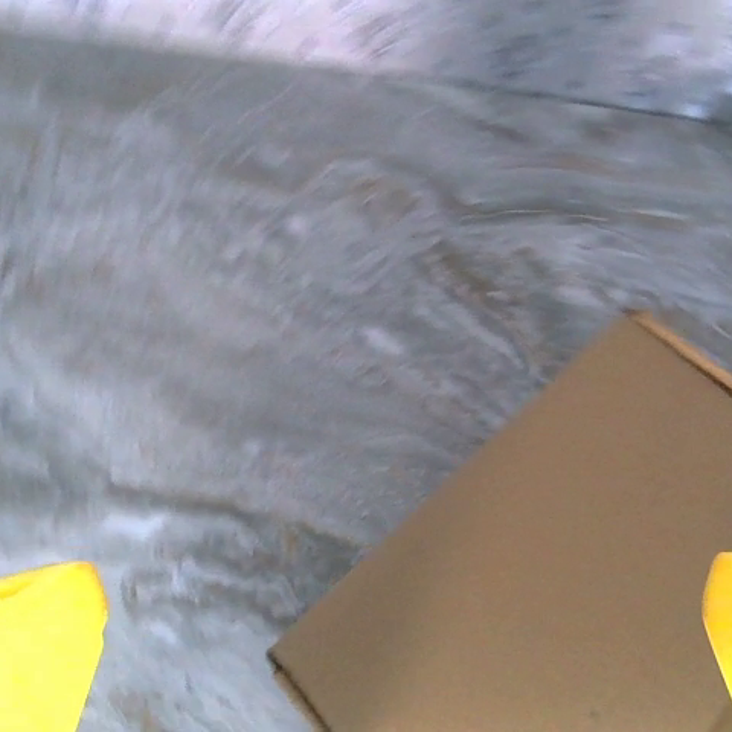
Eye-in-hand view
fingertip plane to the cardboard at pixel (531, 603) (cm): 14
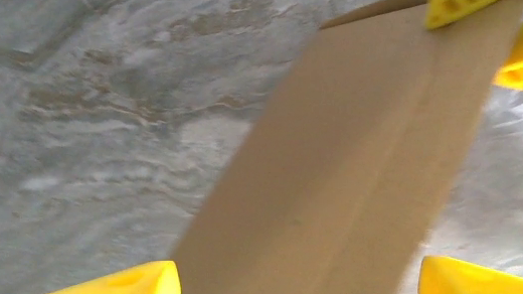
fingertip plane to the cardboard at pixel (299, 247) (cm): 9
